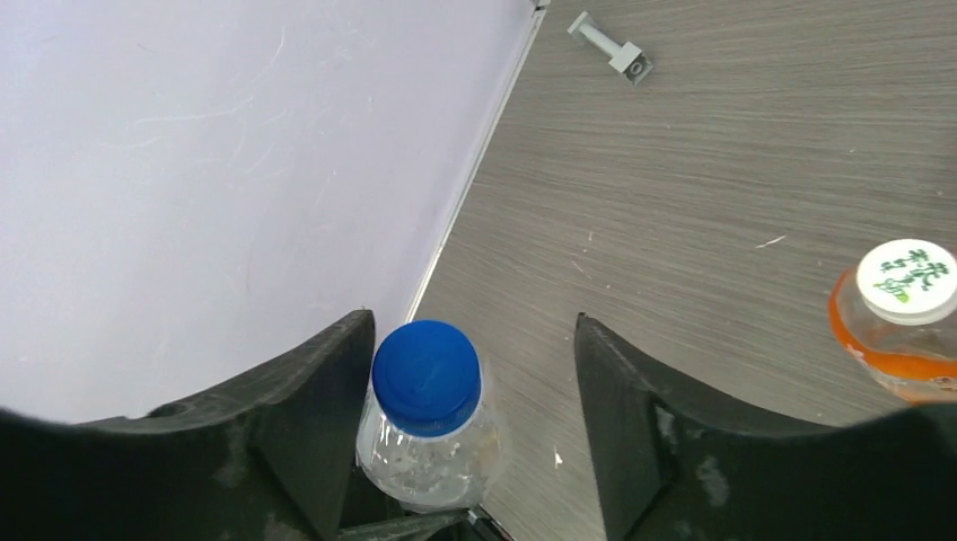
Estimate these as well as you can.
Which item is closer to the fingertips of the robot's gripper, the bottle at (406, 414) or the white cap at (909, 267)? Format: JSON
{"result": "bottle"}
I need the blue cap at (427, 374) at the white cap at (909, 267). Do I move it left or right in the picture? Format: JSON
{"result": "right"}
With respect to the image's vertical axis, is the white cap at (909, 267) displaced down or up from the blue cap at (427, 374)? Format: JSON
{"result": "up"}
